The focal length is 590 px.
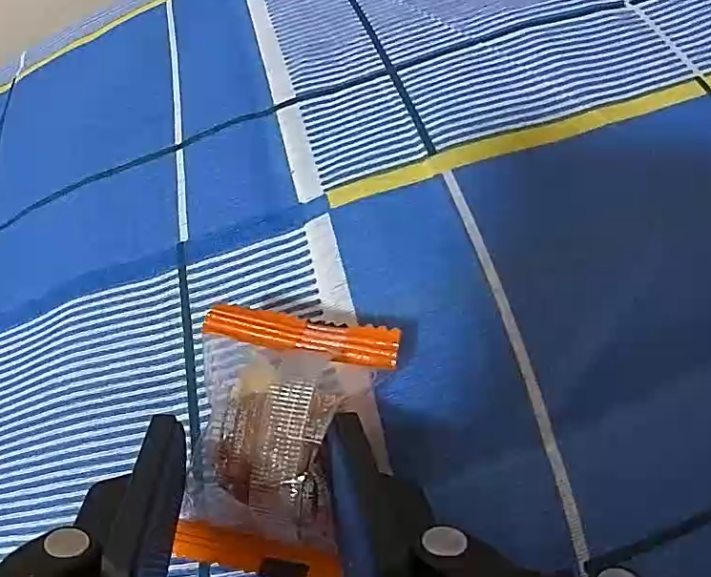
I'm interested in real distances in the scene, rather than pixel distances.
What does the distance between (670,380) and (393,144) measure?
10.0 cm

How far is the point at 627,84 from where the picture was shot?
0.16 m

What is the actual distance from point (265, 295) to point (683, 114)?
0.13 metres

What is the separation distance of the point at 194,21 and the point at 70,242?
0.387 ft

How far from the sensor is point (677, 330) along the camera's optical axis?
12.1 cm

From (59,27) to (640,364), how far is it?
0.35m

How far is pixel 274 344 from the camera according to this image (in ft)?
0.43

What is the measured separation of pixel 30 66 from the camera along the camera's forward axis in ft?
0.85

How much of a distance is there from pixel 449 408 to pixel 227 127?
12.1 cm

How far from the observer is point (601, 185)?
5.71 inches

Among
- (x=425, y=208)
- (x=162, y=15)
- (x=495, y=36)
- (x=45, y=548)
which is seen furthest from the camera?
(x=162, y=15)

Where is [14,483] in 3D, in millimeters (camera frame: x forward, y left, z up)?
(139, 94, -57)

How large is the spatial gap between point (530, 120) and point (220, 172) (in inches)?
3.80

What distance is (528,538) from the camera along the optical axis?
0.354ft

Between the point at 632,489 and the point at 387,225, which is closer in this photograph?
the point at 632,489

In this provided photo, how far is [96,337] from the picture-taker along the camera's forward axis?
158 mm

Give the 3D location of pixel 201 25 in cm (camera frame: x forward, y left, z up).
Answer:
(22.9, 6.3, 11.4)

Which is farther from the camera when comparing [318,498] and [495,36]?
[495,36]

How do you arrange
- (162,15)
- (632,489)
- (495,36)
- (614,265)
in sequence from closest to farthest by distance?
1. (632,489)
2. (614,265)
3. (495,36)
4. (162,15)

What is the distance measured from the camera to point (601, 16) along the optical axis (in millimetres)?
177

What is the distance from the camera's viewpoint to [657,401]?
115 millimetres

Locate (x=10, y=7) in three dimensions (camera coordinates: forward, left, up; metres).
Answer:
(0.280, 0.202, 0.173)

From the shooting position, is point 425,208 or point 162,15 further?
point 162,15
